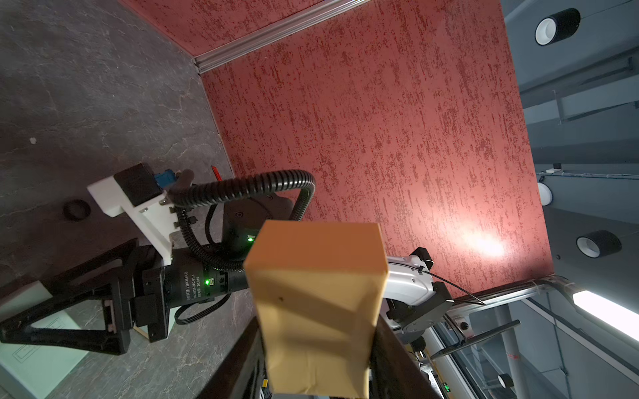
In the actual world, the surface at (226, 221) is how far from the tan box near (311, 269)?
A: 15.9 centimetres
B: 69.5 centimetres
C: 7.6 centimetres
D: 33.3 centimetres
A
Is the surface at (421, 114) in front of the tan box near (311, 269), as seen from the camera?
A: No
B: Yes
A
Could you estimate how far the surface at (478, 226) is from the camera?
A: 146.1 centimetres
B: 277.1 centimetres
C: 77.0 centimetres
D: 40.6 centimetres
C
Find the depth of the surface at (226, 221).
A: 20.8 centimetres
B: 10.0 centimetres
A
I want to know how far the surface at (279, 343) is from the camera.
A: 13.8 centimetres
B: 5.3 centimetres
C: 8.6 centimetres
C
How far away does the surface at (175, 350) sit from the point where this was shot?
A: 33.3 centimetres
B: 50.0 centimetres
A
